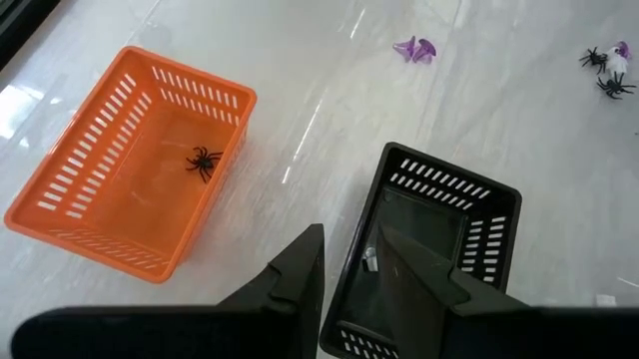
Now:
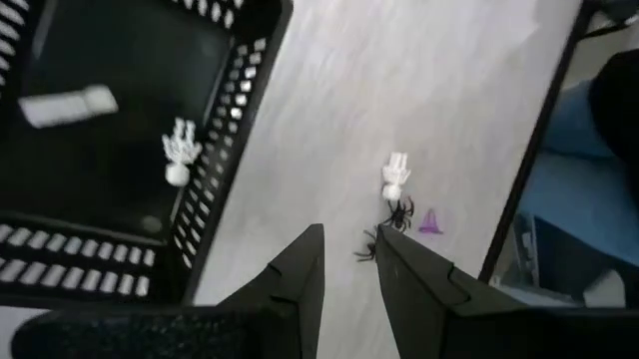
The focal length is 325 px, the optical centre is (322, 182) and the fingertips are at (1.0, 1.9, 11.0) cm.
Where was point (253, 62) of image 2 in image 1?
[495, 229]
